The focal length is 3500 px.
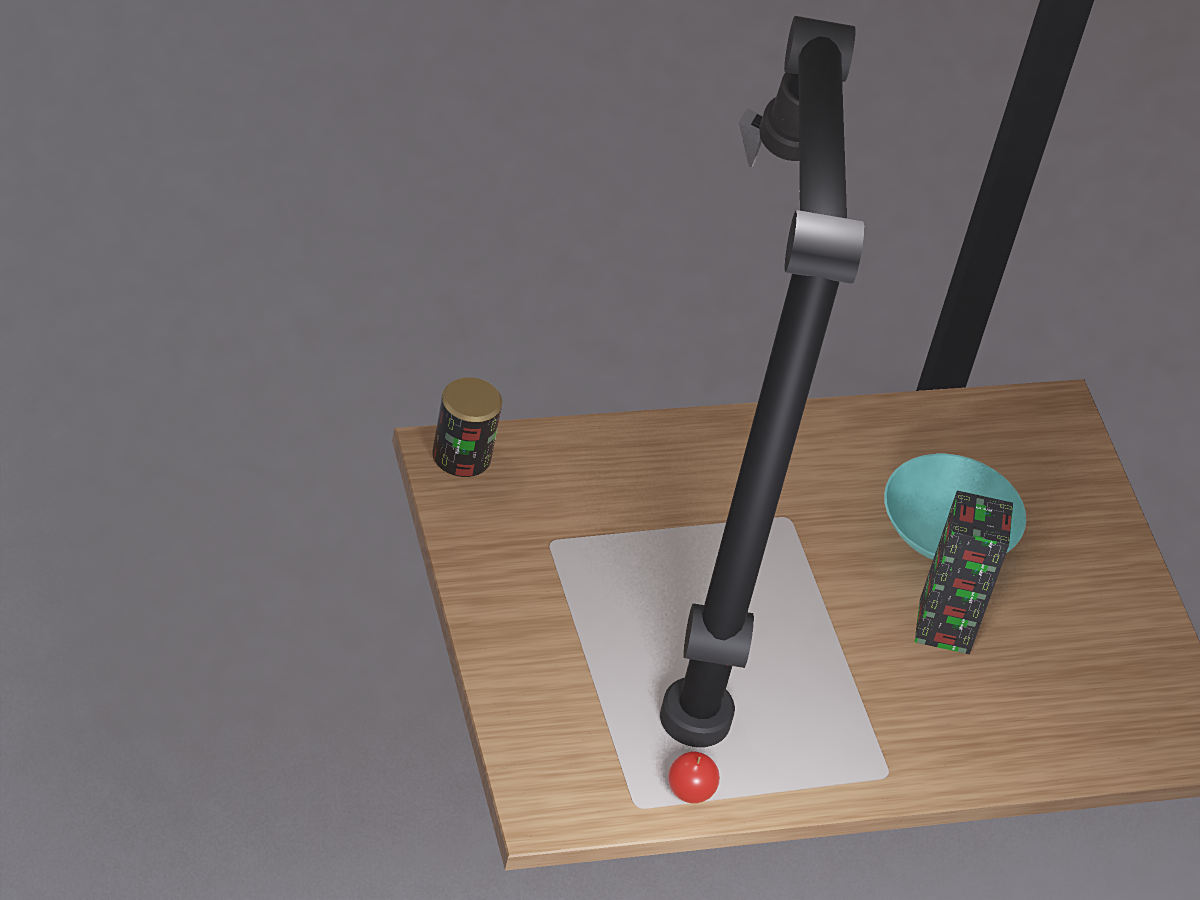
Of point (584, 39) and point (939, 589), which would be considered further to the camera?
point (584, 39)

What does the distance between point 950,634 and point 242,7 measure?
2.519m

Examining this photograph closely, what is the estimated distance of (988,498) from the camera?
4.151 meters

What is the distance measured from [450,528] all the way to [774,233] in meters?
1.945

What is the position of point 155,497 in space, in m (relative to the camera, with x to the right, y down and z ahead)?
(-0.693, 0.074, 5.460)

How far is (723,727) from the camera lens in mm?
4075

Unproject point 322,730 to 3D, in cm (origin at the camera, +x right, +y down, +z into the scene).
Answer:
(-41.2, 41.7, 520.1)

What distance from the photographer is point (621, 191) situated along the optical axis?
20.014 ft

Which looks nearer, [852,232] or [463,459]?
[852,232]

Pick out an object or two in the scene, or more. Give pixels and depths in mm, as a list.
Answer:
- can (467, 427): 4252 mm

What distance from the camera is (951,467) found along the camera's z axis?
4415 millimetres

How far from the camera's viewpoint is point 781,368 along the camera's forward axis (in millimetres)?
3671

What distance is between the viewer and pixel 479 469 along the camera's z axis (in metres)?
4.317

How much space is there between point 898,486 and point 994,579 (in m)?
0.273

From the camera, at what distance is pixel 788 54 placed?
13.086ft

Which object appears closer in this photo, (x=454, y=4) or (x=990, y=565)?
(x=990, y=565)

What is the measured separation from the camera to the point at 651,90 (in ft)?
20.648

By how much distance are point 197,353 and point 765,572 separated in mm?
1662
